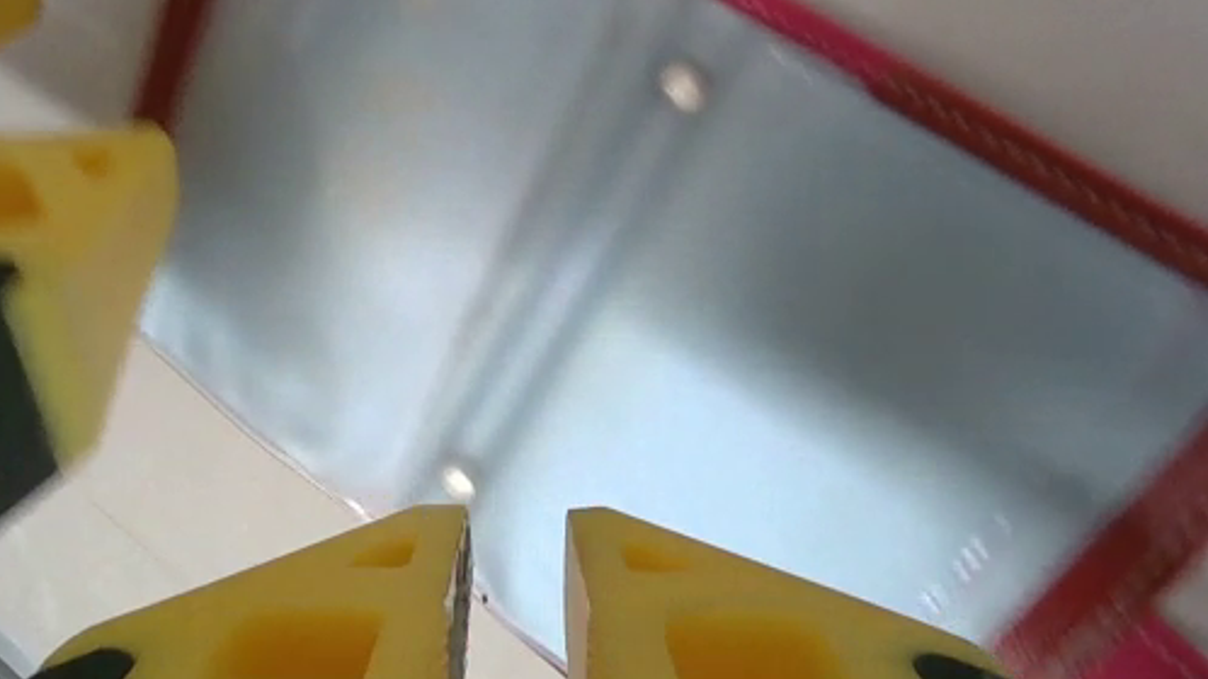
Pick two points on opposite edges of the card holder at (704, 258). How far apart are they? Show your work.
Physical span ≈ 16.5 cm
Edge pixels: (155, 38), (1156, 598)
Apparent span = √((1156 − 155)² + (598 − 38)²) = 1147 px
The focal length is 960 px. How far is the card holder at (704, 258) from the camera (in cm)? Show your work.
Depth = focal length × physical span ÷ apparent span = 960 × 16.5 ÷ 1147 = 13.8 cm
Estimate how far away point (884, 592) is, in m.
0.126
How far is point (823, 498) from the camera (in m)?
0.127
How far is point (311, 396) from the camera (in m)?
0.165
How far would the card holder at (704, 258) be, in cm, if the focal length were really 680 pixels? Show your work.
Depth = focal length × physical span ÷ apparent span = 680 × 16.5 ÷ 1147 = 9.8 cm
